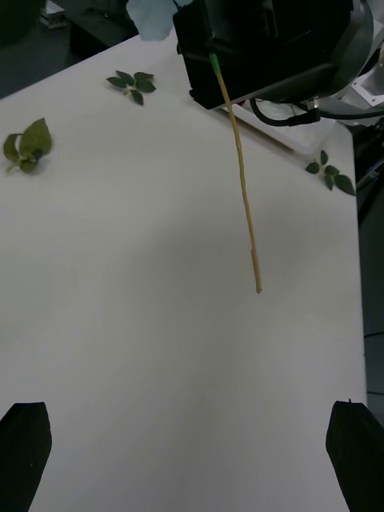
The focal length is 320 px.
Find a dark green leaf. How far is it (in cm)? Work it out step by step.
Position in the image: (342, 182)
Endpoints: (336, 175), (355, 195)
Size in the image = √((355 - 336)² + (195 - 175)²) = 28 px
True size ≈ 7.0 cm
Distance = focal length × true size / size in the image = 320 × 7.0 / 28 = 80.0 cm
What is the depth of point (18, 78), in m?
1.74
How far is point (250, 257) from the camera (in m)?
0.53
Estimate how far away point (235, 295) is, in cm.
47.1
